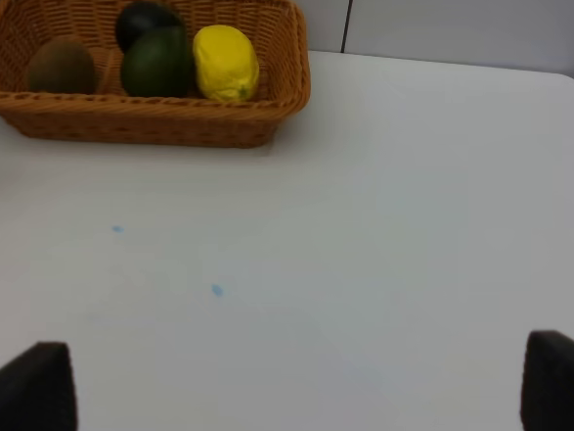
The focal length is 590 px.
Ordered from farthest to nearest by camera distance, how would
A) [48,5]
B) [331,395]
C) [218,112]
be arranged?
[48,5] > [218,112] > [331,395]

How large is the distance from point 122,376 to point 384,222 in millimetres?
250

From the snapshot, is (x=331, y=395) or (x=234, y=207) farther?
(x=234, y=207)

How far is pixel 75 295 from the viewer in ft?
1.439

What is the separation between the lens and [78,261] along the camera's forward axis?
460mm

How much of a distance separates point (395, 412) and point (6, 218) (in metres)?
0.340

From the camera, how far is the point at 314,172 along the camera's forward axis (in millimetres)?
551

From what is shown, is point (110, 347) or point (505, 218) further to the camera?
point (505, 218)

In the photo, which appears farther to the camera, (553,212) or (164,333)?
(553,212)

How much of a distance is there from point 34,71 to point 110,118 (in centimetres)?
8.4

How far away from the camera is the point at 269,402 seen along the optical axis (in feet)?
1.290

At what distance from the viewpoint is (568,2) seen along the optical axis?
63.7 cm

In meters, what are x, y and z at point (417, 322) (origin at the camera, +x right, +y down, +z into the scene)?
(0.098, 0.081, 0.446)

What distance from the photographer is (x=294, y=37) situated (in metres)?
0.591

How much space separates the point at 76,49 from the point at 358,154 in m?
0.283

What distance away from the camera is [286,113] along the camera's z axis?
0.502 m

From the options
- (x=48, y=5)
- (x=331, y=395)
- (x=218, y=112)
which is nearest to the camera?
(x=331, y=395)

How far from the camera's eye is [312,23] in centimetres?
66.9

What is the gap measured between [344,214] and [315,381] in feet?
0.537

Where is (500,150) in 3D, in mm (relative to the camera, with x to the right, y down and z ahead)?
(212, -65, 595)

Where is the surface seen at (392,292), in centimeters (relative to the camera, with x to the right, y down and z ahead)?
(8.3, 6.0, 46.3)

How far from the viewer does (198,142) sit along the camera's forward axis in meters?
0.555

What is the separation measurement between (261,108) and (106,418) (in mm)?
270
